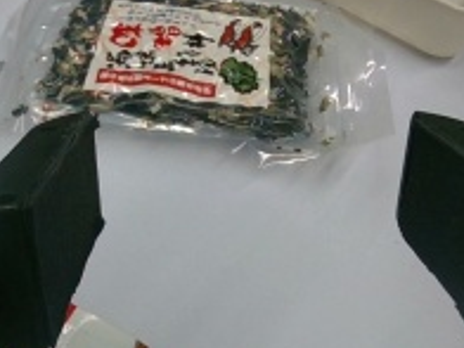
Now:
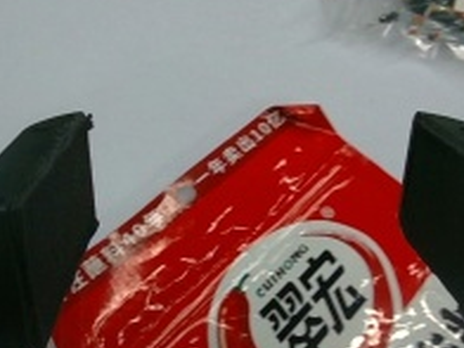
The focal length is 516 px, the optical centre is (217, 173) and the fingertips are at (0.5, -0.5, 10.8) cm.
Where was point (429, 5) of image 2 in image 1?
[62, 88]
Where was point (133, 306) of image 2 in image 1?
out of view
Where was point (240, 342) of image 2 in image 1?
out of view
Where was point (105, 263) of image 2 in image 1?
out of view
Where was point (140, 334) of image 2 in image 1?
out of view
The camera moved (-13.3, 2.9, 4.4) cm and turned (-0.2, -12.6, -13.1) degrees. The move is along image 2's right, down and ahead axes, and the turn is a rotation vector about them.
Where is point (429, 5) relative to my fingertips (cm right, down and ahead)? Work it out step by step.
Match in image 1: (62, 88)
Lens distortion: small
Corrected for the turn = (62, 88) rotated by (0.2, 12.6, 13.1) degrees = (201, 70)
Disparity in x = 201 − 429 = -228 px
Pixels from centre = 201 − 217 = -16 px
Depth = (focal length × move right − pixels from centre × move ahead) ÷ disparity = (516 × (-13.3) − (-16) × 4.4) ÷ (-228) = (-6862.8 − (-70.4)) ÷ (-228) = -6792.4 ÷ (-228) = 29.8 cm
Right of the camera = (x − centre x) × depth ÷ focal length = (429 − 217) × 29.8 ÷ 516 = 12.2 cm
Down from the camera = (y − centre y) × depth ÷ focal length = (5 − 173) × 29.8 ÷ 516 = -9.7 cm
From the fingertips = (right, down, depth) − fingertips = (12.2, -9.7, 29.8) − (0.5, -0.5, 10.8) = (11.7, -9.2, 19.0) cm
Between the fingers? no
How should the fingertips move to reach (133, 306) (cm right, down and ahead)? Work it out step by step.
Match in image 1: out of view, so can't triangulate
Depth by eye ≈ 18.6 cm
Right of the camera = (x − centre x) × depth ÷ focal length = (133 − 217) × 18.6 ÷ 516 = -3.0 cm
Down from the camera = (y − centre y) × depth ÷ focal length = (306 − 173) × 18.6 ÷ 516 = 4.8 cm
From the fingertips = (right, down, depth) − fingertips = (-3.0, 4.8, 18.6) − (0.5, -0.5, 10.8) = (-3.5, 5.3, 7.8) cm
Between the fingers? no
